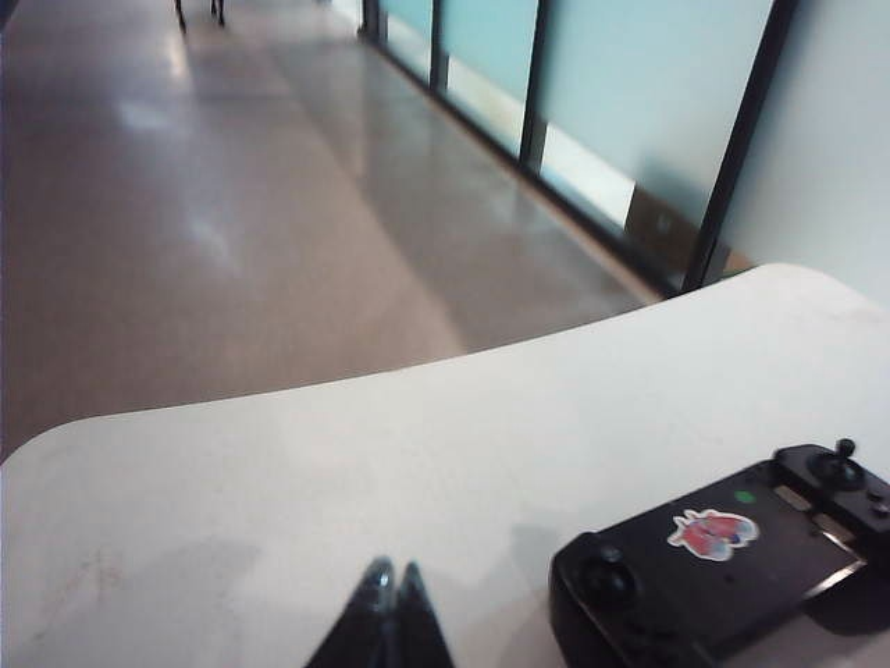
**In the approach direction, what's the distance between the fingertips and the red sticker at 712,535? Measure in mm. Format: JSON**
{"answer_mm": 185}

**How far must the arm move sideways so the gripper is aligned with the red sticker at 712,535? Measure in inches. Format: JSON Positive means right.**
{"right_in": 5.7}

